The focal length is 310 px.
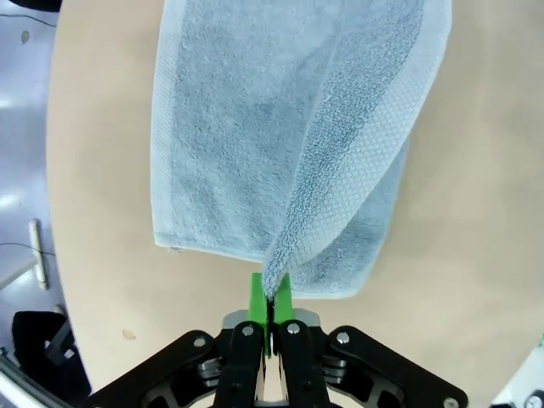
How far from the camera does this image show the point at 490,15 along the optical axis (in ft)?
0.528

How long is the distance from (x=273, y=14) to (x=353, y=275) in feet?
0.703

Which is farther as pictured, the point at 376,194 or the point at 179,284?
the point at 179,284

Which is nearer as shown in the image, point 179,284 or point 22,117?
point 179,284

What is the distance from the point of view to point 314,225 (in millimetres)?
146

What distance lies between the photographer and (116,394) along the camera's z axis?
71mm

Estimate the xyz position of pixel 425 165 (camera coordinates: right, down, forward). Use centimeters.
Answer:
(11.7, -3.4, 21.2)

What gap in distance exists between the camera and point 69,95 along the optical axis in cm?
23.7

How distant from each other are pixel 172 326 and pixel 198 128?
0.684 feet

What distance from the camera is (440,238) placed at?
22.8 cm

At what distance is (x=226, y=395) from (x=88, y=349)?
0.401 metres

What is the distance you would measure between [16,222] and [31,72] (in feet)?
2.941

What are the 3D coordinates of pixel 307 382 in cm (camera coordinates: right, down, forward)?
(1.1, 4.9, 7.8)

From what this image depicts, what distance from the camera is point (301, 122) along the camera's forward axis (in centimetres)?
21.1

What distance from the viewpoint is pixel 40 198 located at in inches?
52.81

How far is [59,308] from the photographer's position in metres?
1.588

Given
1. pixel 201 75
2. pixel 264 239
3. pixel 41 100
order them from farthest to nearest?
pixel 41 100 → pixel 264 239 → pixel 201 75

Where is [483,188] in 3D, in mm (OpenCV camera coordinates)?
(173, -18, 209)

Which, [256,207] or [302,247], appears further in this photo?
[256,207]

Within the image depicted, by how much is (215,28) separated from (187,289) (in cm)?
23.0

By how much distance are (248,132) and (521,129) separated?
0.225 meters

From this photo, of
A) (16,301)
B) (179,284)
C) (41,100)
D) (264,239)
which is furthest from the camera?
(16,301)

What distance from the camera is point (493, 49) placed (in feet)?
0.560
